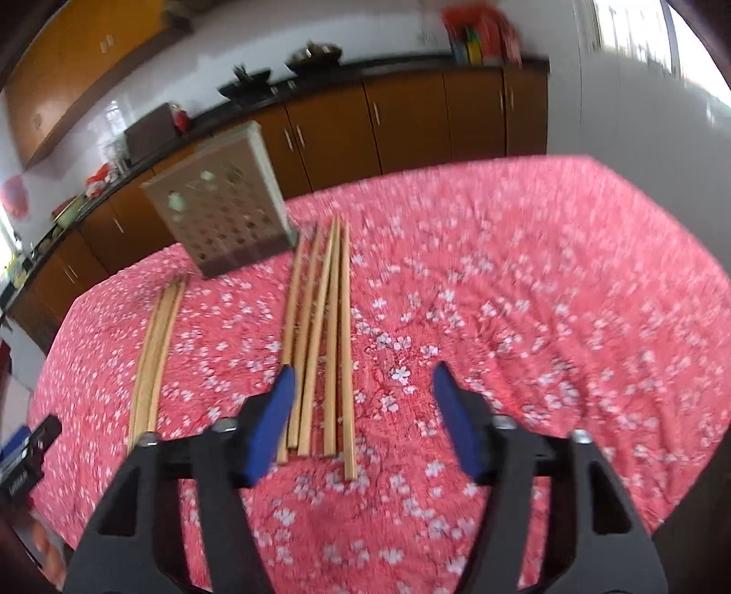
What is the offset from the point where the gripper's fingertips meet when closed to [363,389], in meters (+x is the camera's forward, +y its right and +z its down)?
(0.050, -0.002, 0.025)

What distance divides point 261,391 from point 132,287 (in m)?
0.36

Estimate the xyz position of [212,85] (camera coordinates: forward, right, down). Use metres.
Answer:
(1.207, -0.971, -1.345)

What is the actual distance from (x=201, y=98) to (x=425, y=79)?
137.5 centimetres

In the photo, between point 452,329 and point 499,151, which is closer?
point 452,329

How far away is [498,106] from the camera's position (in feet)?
3.88

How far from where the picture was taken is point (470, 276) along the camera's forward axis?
229mm

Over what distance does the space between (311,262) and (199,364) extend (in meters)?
0.15

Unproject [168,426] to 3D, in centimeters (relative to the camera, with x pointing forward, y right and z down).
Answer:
(17.7, -16.7, 11.0)

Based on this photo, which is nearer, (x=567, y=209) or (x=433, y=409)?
(x=433, y=409)

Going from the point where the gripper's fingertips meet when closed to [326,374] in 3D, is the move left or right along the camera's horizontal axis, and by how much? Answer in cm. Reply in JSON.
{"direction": "left", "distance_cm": 2.8}

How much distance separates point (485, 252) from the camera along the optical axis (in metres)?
0.25

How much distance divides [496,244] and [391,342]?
150mm

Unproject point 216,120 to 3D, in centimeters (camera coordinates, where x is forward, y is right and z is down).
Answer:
(107.2, -74.9, -88.9)

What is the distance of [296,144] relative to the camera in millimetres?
1189

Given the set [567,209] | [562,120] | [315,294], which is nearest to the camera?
[315,294]

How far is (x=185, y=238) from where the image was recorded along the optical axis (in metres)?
0.27

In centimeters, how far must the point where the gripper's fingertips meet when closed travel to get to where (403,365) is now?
6.3

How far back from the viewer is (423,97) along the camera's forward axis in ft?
3.71

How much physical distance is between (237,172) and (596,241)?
38.4cm

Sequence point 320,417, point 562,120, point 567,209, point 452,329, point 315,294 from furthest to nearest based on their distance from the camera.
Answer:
point 562,120 > point 567,209 > point 315,294 > point 452,329 > point 320,417

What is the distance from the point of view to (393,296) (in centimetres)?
23.1

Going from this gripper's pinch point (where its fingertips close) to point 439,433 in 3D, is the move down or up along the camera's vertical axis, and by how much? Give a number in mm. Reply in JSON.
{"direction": "down", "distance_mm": 44}

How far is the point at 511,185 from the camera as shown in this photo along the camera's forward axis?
1.101 feet

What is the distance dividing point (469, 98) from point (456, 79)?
136 mm

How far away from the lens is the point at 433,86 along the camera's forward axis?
3.572ft

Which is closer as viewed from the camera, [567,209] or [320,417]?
[320,417]
